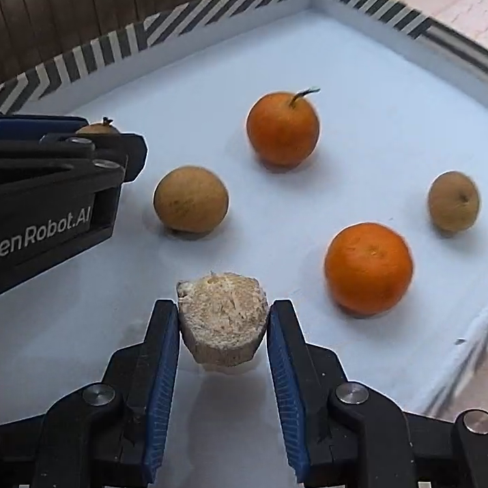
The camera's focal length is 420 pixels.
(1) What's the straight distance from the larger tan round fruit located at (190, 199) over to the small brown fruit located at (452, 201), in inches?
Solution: 4.1 in
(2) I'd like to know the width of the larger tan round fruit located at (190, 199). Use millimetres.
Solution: 28 mm
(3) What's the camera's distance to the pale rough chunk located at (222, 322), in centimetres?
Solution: 11.0 cm
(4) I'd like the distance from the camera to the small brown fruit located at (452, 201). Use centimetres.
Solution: 14.9 cm
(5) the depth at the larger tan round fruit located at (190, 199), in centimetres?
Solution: 15.3 cm
